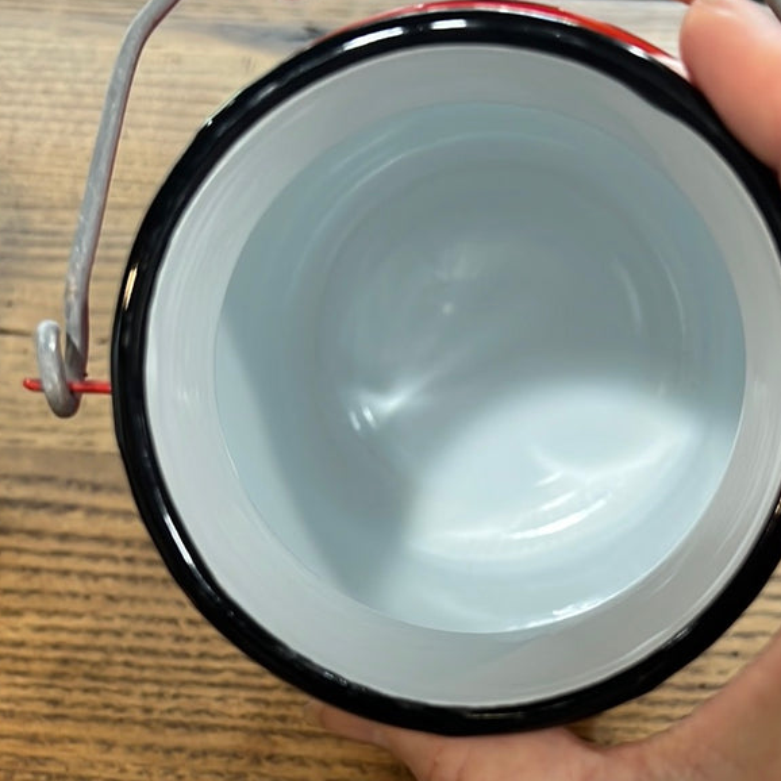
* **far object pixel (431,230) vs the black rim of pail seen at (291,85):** pixel (431,230)
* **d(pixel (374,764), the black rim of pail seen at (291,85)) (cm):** 11.8
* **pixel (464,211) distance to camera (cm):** 29.9
